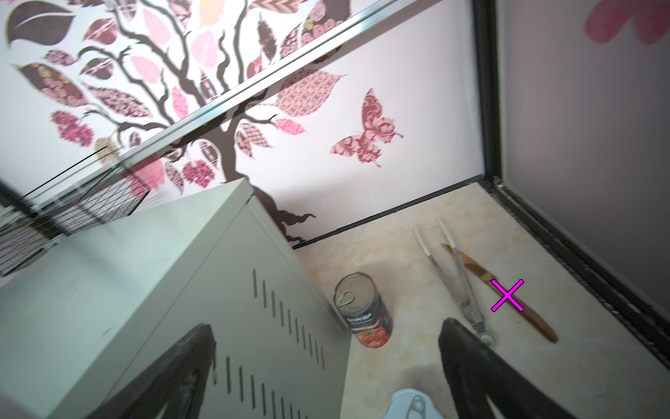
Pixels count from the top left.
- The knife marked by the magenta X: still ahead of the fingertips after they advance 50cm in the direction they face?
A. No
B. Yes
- A.
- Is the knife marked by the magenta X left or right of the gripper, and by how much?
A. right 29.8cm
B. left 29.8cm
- A.
